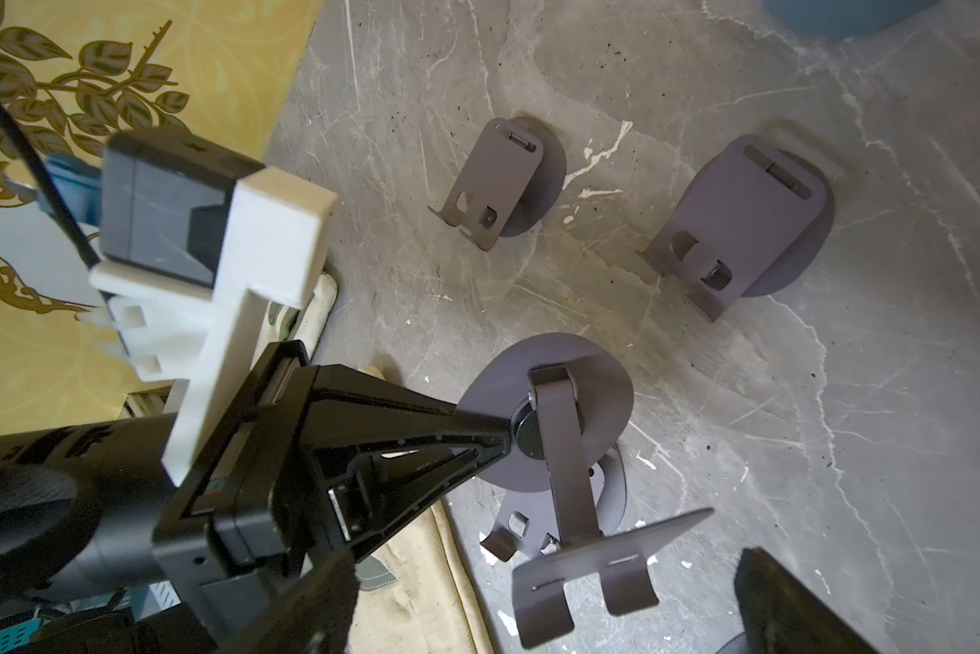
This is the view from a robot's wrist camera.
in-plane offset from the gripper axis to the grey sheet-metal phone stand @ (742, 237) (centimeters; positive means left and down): [-10.8, -4.2]
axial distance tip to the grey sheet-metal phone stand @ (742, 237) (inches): 6.1
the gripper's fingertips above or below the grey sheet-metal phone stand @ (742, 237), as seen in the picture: below
